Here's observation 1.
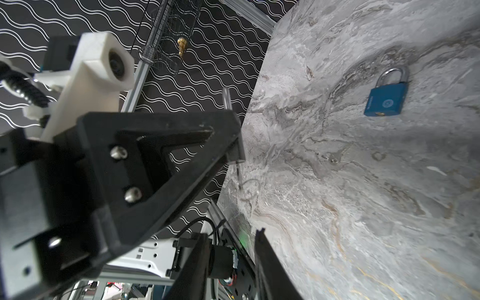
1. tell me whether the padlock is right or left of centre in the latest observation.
Right
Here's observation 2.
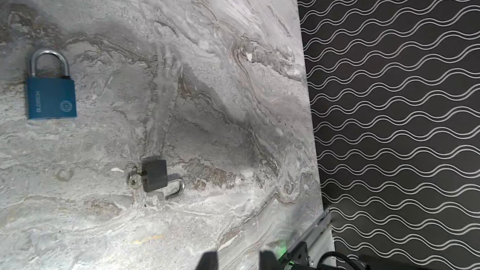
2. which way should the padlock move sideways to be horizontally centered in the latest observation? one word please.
Right
